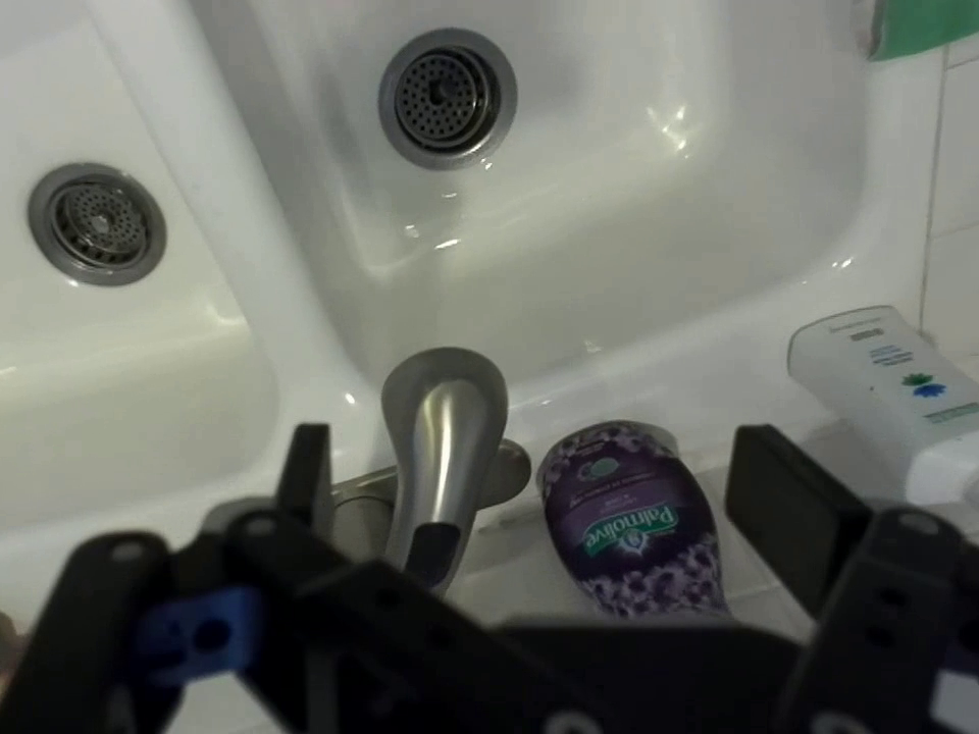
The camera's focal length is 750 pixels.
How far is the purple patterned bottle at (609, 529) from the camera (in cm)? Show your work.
Physical size ≈ 9.8 cm
Endpoints: (554, 542), (708, 508)
Apparent size = √((708 − 554)² + (542 − 508)²) = 158 px
Depth = focal length × physical size ÷ apparent size = 750 × 9.8 ÷ 158 = 46.5 cm
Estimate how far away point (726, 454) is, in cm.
56.7
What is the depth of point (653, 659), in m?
0.09
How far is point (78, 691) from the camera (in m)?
0.08
